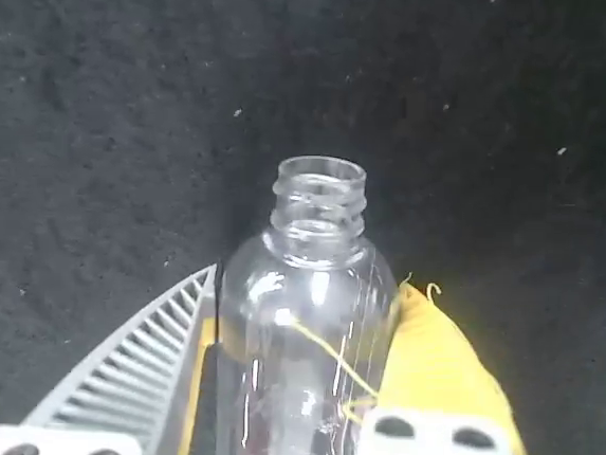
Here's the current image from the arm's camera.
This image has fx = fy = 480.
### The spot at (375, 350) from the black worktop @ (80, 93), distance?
About 93 mm.

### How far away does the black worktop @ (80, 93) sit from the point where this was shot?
About 116 mm.

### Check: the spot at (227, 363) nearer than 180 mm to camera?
Yes.

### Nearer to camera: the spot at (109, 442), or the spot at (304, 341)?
The spot at (109, 442).

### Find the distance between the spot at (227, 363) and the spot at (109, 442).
About 41 mm.

